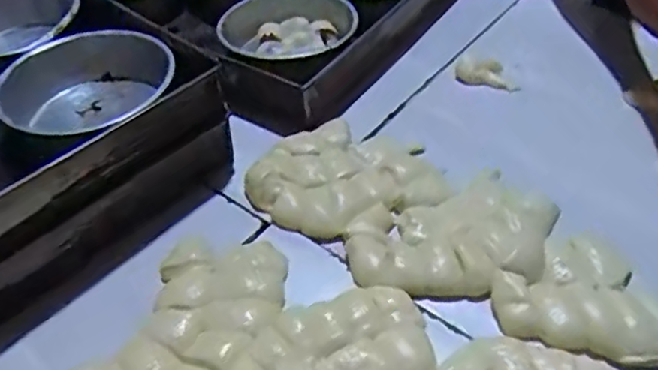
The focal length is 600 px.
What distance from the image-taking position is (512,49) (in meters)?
0.707

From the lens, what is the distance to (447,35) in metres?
0.737

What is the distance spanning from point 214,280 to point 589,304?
29.2cm

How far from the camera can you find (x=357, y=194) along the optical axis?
546mm

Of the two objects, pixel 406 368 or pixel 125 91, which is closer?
pixel 406 368

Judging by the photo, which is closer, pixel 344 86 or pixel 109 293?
pixel 109 293

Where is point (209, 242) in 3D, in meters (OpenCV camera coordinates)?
(-0.103, 0.049, 0.517)

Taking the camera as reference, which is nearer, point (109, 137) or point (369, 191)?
point (109, 137)

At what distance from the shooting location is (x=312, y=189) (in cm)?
55.0

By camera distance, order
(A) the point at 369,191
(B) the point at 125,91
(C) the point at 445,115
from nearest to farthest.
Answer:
1. (A) the point at 369,191
2. (B) the point at 125,91
3. (C) the point at 445,115

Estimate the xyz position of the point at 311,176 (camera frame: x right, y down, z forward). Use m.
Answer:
(-0.016, -0.008, 0.561)

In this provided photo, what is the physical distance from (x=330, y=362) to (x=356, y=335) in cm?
2.9

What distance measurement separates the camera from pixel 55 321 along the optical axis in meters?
0.484

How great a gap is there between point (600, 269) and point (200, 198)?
353mm

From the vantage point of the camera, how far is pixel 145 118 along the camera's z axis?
48.5 cm

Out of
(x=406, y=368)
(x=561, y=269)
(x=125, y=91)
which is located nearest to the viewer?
(x=406, y=368)

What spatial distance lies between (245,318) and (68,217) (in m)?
0.163

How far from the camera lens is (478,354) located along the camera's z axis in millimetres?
432

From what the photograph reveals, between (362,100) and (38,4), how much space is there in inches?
15.46

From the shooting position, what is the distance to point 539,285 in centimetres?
46.7

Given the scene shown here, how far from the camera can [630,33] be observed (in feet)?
2.376

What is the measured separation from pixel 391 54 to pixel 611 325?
1.277 ft

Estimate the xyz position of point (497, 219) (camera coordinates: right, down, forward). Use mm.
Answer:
(148, 30, 529)
